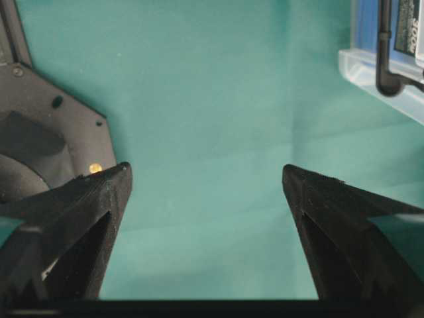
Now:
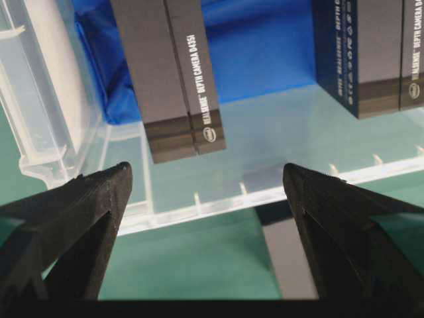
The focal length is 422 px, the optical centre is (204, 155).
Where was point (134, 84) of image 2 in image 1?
out of view
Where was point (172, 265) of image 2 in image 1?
hidden
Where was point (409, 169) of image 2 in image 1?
out of view
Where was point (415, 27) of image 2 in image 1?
out of view
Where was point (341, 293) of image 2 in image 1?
on the gripper
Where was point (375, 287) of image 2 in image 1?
on the gripper
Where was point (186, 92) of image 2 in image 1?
out of view
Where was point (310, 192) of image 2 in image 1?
on the gripper
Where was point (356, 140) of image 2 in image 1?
out of view
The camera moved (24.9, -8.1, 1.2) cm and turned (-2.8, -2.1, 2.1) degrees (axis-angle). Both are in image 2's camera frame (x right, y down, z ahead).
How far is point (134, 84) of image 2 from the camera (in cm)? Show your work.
In image 1: out of view, so can't triangulate
Depth by eye ≈ 27.3 cm
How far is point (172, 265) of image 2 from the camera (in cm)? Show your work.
In image 1: hidden, so can't triangulate
Depth by eye ≈ 48.3 cm
